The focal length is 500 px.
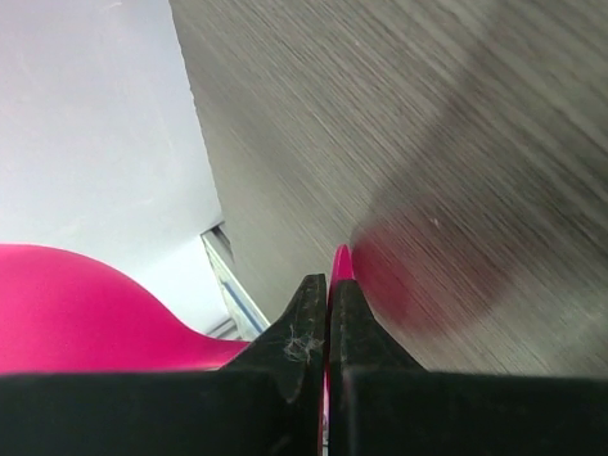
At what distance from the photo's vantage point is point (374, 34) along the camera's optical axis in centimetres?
10.3

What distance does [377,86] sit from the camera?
113 millimetres

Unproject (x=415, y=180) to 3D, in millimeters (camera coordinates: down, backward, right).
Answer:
(-12, -121, 27)

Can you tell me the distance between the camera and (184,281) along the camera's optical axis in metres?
0.579

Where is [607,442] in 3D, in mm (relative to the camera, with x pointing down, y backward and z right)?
(14, -31, 19)

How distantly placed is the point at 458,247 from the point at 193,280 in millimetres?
503

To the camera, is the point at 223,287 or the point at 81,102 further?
the point at 223,287

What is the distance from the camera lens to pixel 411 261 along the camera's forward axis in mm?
147

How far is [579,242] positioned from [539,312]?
0.090ft

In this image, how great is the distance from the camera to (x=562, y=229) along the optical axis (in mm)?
87

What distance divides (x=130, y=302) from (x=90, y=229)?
24.3 cm

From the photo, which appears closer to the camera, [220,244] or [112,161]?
[112,161]

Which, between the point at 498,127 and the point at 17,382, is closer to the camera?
the point at 17,382

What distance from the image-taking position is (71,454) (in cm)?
3.2

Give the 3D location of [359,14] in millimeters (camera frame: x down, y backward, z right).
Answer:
(-44, -104, 12)

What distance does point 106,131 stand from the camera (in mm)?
333

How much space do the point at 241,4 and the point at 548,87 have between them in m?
0.104

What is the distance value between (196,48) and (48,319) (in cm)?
11.7

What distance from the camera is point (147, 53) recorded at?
0.305m

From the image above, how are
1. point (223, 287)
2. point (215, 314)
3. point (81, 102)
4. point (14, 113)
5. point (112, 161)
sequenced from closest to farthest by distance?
point (14, 113) < point (81, 102) < point (112, 161) < point (223, 287) < point (215, 314)

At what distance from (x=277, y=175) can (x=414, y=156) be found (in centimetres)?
10.2

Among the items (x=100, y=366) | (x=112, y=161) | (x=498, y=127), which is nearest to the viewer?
(x=498, y=127)

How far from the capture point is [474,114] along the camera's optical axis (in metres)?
0.091
